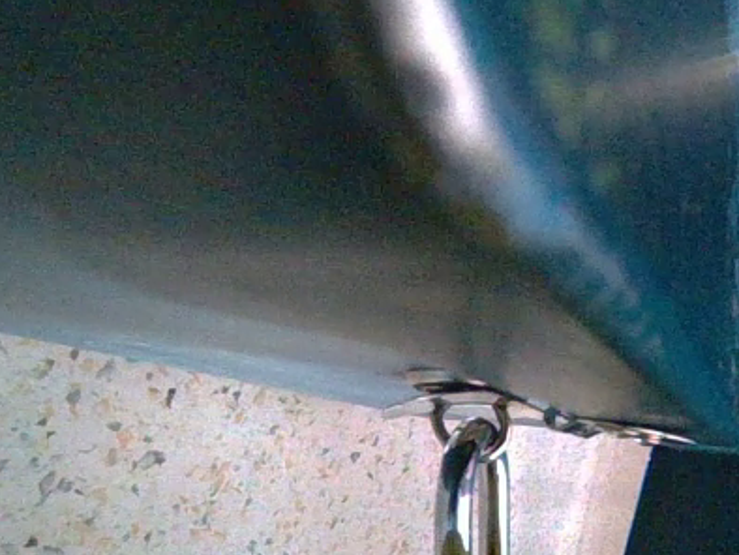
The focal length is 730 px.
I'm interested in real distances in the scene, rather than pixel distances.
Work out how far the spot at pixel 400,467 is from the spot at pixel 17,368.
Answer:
approx. 13.0 cm
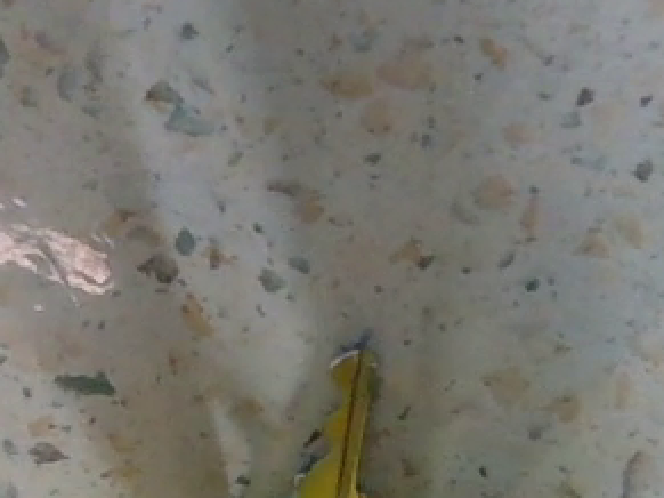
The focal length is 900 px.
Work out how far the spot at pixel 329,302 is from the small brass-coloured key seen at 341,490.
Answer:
approx. 1.9 cm
